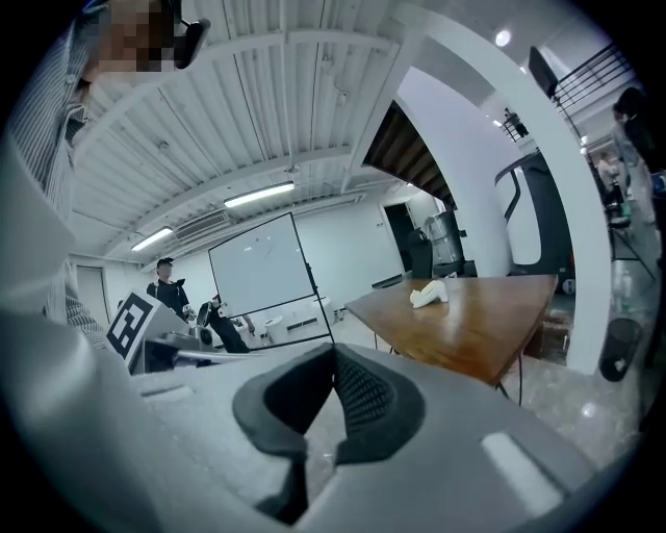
[request] Please determine how far apart the spot at (346,148) and the point @ (429,294) are.
[reply] 2.70 m
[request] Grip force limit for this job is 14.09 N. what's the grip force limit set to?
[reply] The grip force limit is 14.09 N.
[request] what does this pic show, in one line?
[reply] A wide-angle gripper camera view of a workspace with a wooden table, a whiteboard and a few people around.
[request] depth of the spot at (403,260)
[reply] 4.01 m
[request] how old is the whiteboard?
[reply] Can't tell the whiteboard's age from a photo.
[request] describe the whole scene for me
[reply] It's a fisheye view of a bright indoor workspace with a white ribbed ceiling and strip lights, with dark gripper jaws in the foreground. A brown wooden table with a small white object on it stands to the right of center, and a whiteboard on a stand is further back. A person in dark clothes and a cap is on the left, and more people are at the far right.
